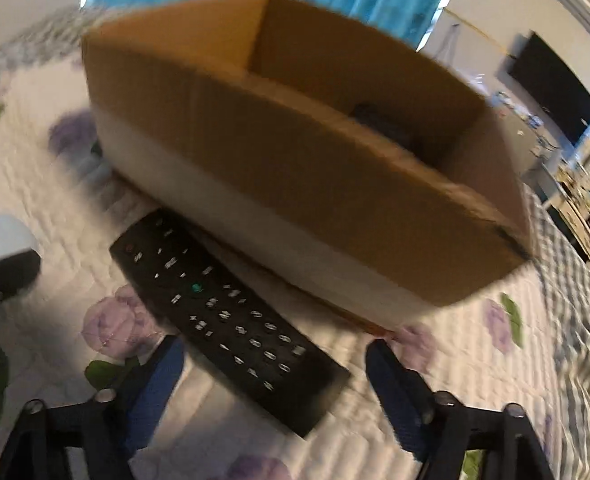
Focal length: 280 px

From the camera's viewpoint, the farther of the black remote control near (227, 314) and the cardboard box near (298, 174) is the black remote control.
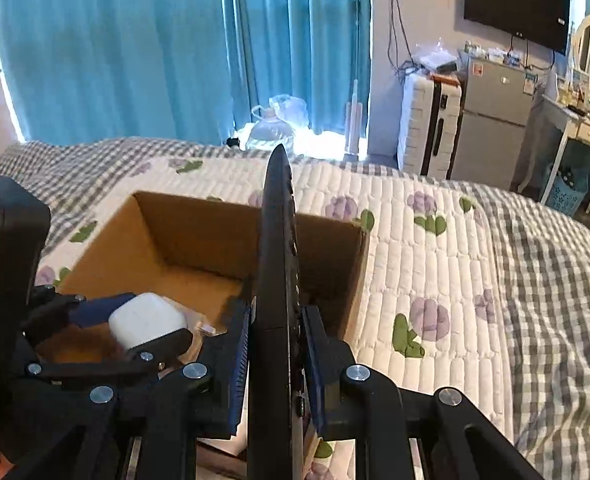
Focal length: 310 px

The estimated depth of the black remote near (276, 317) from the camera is 101 millimeters.
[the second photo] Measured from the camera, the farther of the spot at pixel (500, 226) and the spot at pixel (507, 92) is the spot at pixel (507, 92).
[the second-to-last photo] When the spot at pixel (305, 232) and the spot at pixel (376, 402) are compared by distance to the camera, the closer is the spot at pixel (305, 232).
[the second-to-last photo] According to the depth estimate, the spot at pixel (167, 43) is 131 millimeters from the camera.
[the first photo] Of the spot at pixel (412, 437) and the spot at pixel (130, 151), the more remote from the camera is the spot at pixel (130, 151).
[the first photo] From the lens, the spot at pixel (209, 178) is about 105 millimeters away.
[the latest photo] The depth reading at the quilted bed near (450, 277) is 311 millimeters.
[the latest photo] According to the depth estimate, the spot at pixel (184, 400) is 63 millimeters from the camera.
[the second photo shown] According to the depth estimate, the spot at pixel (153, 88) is 1241 millimeters from the camera.
